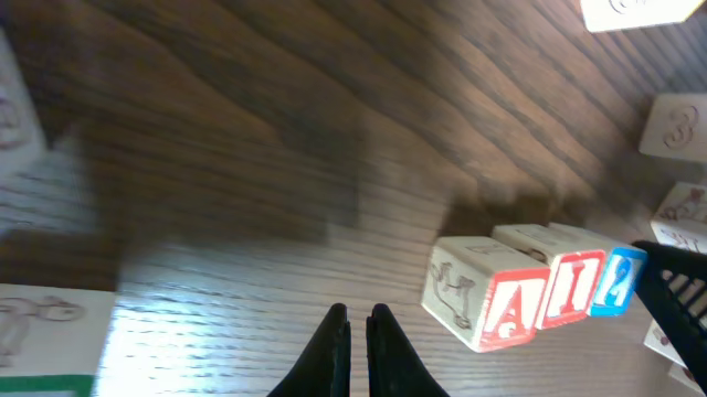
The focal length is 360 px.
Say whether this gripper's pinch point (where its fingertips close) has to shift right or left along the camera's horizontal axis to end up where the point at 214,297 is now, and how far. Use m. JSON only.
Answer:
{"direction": "left", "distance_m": 0.040}

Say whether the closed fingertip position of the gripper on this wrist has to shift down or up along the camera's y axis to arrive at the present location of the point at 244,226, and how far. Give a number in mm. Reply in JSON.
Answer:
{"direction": "up", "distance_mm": 26}

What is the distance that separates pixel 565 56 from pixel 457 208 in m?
0.074

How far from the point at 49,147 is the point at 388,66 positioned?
86 mm

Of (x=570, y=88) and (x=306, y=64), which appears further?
(x=570, y=88)

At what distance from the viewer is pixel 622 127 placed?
0.169m

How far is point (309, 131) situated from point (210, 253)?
0.044 meters

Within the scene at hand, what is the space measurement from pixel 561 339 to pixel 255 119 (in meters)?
0.204

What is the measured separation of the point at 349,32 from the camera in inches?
3.90

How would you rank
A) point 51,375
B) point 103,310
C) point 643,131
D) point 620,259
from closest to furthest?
point 51,375, point 103,310, point 620,259, point 643,131

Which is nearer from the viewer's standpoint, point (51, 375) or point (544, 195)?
point (51, 375)

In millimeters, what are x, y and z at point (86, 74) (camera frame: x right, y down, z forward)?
(-58, -27, 76)

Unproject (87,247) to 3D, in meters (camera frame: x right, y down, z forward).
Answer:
(-0.064, 0.012, 0.085)

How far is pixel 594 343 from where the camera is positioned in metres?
0.221

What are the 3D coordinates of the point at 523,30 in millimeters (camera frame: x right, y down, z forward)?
(59, -60, 126)

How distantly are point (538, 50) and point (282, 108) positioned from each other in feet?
0.326

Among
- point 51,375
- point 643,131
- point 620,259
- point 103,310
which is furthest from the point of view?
point 643,131

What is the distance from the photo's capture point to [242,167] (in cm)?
9.6

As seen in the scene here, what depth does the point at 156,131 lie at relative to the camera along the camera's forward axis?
3.34 inches

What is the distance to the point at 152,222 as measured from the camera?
3.55 inches

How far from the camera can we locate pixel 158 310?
97mm

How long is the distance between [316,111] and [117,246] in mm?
61

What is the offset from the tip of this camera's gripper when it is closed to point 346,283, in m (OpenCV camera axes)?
(-0.002, -0.004, 0.027)

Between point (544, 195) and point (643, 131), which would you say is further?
point (643, 131)

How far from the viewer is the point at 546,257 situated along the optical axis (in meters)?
0.125

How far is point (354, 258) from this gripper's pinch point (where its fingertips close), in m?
0.029

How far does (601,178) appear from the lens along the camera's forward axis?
173 millimetres
